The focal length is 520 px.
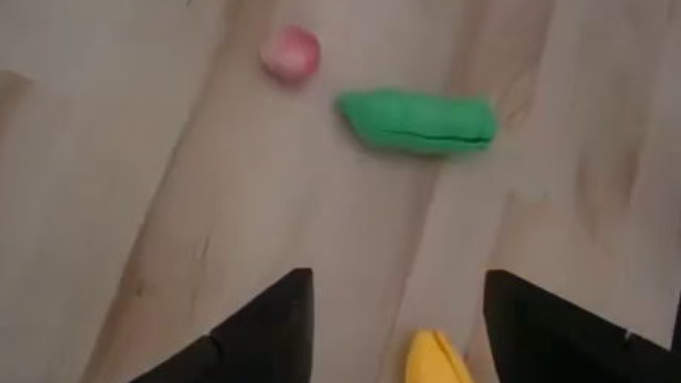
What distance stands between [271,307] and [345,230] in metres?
0.19

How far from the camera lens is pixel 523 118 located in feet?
1.05

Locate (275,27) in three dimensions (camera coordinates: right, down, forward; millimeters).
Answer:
(-35, -87, 278)

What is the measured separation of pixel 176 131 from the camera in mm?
256

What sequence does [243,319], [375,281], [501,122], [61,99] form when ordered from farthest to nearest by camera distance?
[501,122] → [375,281] → [61,99] → [243,319]

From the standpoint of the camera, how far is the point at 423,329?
280 mm

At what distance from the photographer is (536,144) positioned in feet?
1.05

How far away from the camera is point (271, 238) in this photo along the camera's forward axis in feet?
0.86

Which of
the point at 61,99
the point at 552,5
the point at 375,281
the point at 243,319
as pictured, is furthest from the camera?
the point at 552,5

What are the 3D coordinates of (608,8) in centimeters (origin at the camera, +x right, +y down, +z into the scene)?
(18.9, -12.9, 36.3)

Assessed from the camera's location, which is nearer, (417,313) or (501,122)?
(417,313)

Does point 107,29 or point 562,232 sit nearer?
point 107,29

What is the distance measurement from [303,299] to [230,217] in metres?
0.17

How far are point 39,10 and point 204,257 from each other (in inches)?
5.45

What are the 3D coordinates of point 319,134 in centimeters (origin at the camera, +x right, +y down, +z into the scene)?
(-1.1, -3.0, 27.8)

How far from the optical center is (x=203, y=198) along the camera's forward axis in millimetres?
255

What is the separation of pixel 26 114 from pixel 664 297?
38.7 cm

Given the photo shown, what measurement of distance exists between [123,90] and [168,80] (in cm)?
2.1

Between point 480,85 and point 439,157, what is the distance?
5.5cm

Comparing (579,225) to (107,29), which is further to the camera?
(579,225)

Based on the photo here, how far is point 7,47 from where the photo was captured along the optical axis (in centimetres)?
23.8

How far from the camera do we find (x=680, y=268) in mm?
343

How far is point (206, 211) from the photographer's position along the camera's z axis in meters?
0.26
